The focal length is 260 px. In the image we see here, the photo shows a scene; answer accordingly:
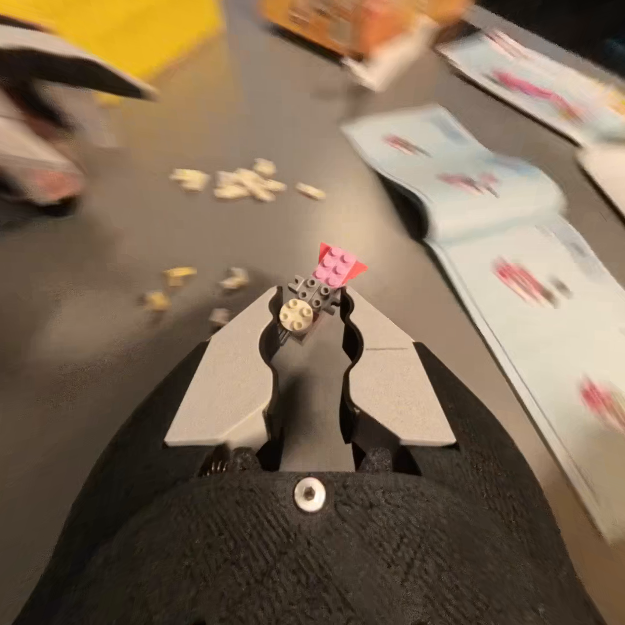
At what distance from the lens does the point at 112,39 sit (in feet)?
0.95

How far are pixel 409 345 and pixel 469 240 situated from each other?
0.17m

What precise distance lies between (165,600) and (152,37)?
0.52 metres

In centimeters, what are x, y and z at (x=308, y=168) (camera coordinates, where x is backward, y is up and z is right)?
(-26.5, 14.5, -0.4)

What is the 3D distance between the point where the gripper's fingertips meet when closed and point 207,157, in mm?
218

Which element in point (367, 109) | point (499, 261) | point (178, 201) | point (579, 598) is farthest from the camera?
point (367, 109)

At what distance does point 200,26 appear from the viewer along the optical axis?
1.266ft

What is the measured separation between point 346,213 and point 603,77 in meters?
0.43

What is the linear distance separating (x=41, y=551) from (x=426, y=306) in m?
0.26

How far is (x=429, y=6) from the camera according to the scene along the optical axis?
1.269ft

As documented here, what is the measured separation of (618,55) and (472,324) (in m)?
3.31

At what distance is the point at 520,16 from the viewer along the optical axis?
2.24m

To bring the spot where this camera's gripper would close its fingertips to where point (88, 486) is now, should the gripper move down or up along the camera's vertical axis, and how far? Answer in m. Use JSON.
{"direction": "down", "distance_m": 0.050}

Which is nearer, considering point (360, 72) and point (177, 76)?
point (360, 72)

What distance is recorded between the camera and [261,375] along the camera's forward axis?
0.08 m

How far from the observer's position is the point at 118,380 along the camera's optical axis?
6.70 inches

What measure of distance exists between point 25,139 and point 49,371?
13.5cm

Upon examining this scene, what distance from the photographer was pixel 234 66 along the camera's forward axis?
359mm

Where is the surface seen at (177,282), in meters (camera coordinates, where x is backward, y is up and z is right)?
(-0.205, 0.024, -0.105)

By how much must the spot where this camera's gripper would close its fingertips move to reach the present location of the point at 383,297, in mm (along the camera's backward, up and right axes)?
(-46, -2, 54)

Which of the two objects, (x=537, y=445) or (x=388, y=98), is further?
(x=388, y=98)

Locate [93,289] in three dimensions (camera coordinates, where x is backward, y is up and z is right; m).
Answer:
(-0.201, 0.018, -0.168)

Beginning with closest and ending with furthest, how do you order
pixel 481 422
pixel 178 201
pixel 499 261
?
pixel 481 422 < pixel 499 261 < pixel 178 201

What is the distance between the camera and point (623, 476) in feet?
0.48

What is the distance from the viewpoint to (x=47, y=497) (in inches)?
5.59

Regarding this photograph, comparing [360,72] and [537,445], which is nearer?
[537,445]

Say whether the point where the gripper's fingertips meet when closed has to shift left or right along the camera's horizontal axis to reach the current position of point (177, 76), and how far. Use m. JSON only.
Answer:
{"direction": "left", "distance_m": 0.177}
